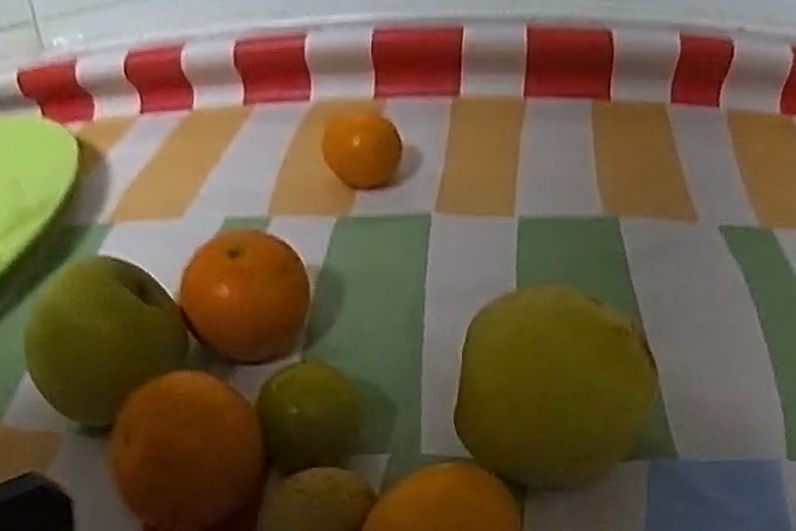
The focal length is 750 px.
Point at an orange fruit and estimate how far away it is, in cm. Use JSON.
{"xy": [185, 444], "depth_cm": 16.4}
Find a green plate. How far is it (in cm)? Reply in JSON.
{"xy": [11, 165], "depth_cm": 32.1}
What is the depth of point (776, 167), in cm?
30.6
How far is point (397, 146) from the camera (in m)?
0.289
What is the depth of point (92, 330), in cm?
18.5
